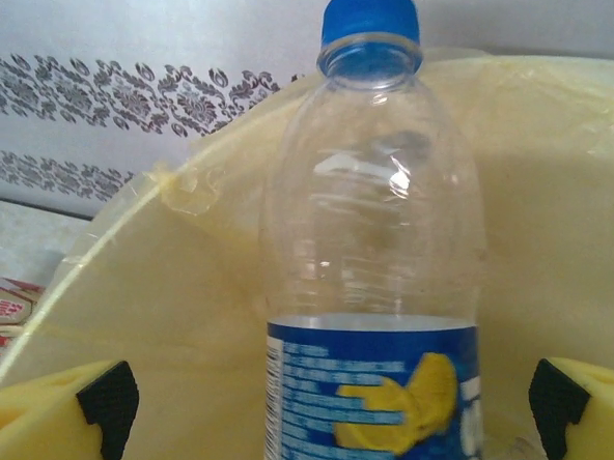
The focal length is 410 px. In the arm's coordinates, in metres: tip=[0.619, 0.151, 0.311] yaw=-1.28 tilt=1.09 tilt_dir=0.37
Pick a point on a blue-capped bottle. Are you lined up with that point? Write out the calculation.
Blue-capped bottle: at (371, 231)
Going straight down, the gripper lands at: (340, 391)
Gap right in the image ≈ 0.011 m
Gap up in the image ≈ 0.047 m
Image right, in the arm's axes = (cos(yaw), sin(yaw)) = (cos(-1.28), sin(-1.28)) = (0.287, -0.958)
Image up, in the arm's axes = (-sin(yaw), cos(yaw)) = (0.958, 0.287)
Move = gap right × image right + gap up × image up = 0.011 × (0.287, -0.958) + 0.047 × (0.958, 0.287) = (0.048, 0.003) m
New position = tip + move = (0.619, 0.151) + (0.048, 0.003) = (0.667, 0.154) m
Distance to move = √(0.048² + 0.003²) = 0.048 m
Lined up (within 0.02 m)? 0.048 ≥ 0.02, so no
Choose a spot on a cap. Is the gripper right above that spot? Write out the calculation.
Cap: at (369, 7)
Going straight down, the gripper lands at: (340, 391)
Gap right in the image ≈ 0.015 m
Gap up in the image ≈ 0.100 m
Image right, in the arm's axes = (cos(yaw), sin(yaw)) = (cos(-1.28), sin(-1.28)) = (0.287, -0.958)
Image up, in the arm's axes = (-sin(yaw), cos(yaw)) = (0.958, 0.287)
Move = gap right × image right + gap up × image up = 0.015 × (0.287, -0.958) + 0.100 × (0.958, 0.287) = (0.100, 0.014) m
New position = tip + move = (0.619, 0.151) + (0.100, 0.014) = (0.719, 0.165) m
Distance to move = √(0.100² + 0.014²) = 0.101 m
Lined up (within 0.02 m)? 0.101 ≥ 0.02, so no
